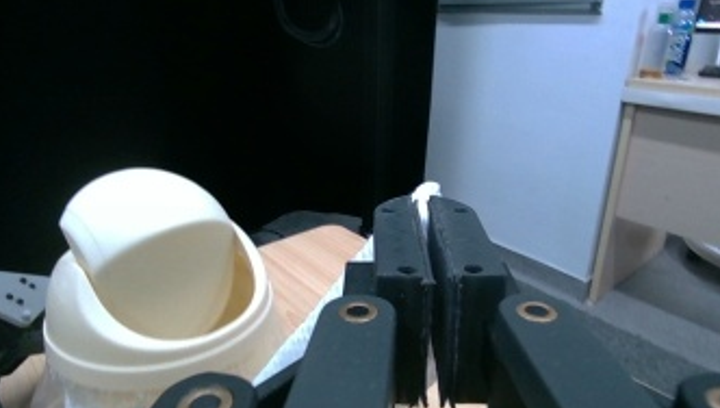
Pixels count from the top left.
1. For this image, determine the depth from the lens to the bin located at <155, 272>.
Approximately 0.28 m.
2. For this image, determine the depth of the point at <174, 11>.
Approximately 1.36 m.
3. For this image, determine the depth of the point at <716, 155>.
Approximately 1.18 m.
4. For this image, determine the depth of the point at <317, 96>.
Approximately 1.74 m.
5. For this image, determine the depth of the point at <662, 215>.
Approximately 1.33 m.
